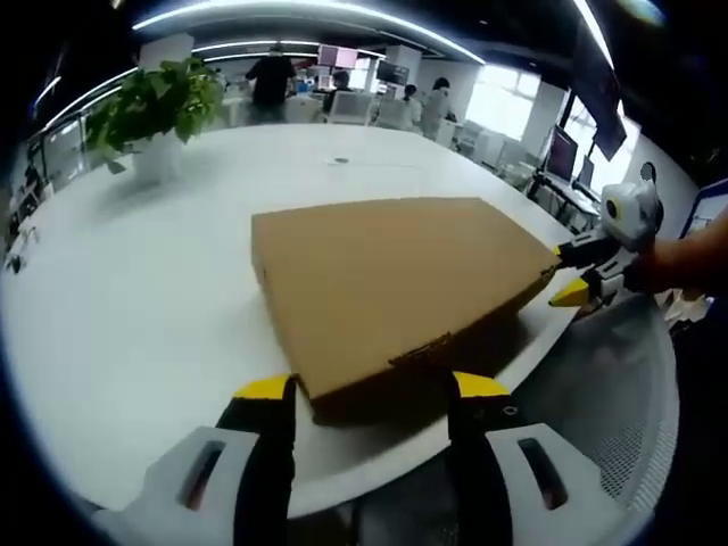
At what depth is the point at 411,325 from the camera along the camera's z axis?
0.411 feet

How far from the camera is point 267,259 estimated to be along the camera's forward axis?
0.14 meters

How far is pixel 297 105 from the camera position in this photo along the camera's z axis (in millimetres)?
2329

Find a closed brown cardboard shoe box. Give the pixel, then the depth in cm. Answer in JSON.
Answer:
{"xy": [398, 279], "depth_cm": 15.0}

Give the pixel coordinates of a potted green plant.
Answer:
(159, 108)

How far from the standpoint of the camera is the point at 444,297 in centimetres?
14.5

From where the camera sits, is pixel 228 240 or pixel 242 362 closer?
pixel 242 362

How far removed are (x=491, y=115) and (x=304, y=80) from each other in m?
4.22

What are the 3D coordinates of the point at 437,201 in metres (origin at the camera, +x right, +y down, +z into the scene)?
(0.070, -0.075, 0.246)

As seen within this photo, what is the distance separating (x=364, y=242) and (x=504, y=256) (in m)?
0.13

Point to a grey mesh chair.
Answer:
(620, 387)

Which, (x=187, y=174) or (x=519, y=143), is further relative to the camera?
(x=519, y=143)

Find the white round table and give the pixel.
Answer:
[148,283]

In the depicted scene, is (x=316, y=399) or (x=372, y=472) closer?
(x=316, y=399)

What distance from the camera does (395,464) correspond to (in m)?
0.14

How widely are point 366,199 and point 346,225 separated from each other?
0.901 ft

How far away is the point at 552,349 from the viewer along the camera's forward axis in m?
0.25

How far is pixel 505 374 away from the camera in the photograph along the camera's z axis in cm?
21.6

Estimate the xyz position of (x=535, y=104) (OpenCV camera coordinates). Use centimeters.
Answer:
(331.3, -341.5, 314.1)

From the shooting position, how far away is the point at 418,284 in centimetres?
14.9

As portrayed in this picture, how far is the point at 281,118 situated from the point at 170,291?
9.469 feet
